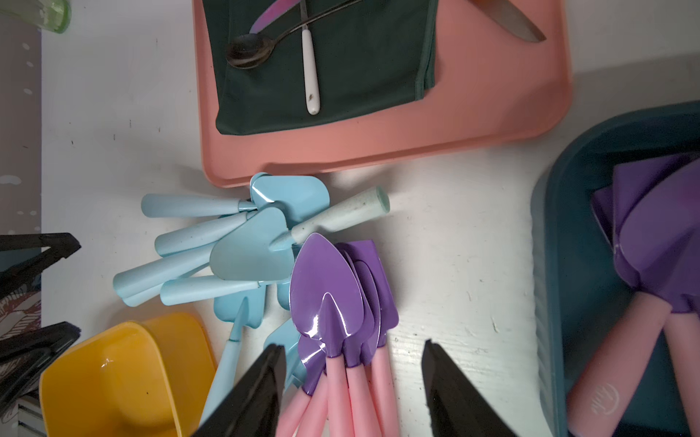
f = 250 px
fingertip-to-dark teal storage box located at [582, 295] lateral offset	right: 18 centimeters
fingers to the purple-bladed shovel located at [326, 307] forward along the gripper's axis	11 centimeters
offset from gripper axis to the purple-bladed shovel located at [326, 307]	left: 3 centimeters, down: 9 centimeters
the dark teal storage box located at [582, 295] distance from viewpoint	20 centimeters
